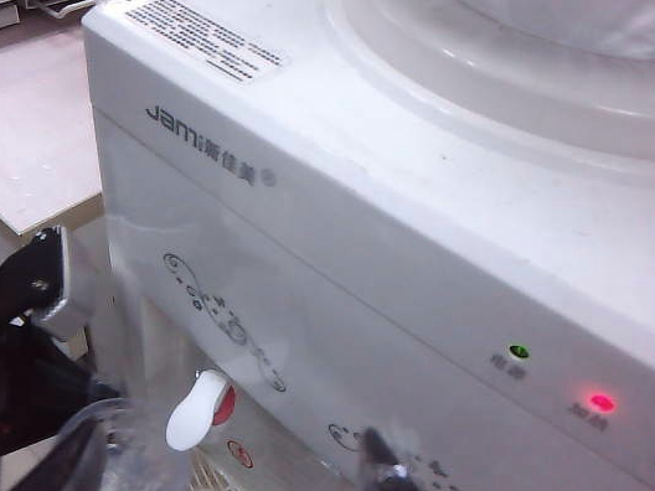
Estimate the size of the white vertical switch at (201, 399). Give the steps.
True size ≈ 4.4 cm
Edges: (177, 449), (216, 370)
Apparent size = √((216 - 177)² + (449 - 370)²) = 88 px
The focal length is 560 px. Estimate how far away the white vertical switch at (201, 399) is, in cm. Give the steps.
Depth = focal length × true size / apparent size = 560 × 4.4 / 88 = 28.0 cm
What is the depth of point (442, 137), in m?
0.194
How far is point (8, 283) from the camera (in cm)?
30.7
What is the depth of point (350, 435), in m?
0.236
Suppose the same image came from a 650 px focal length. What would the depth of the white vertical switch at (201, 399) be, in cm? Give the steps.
Depth = focal length × true size / apparent size = 650 × 4.4 / 88 = 32.5 cm
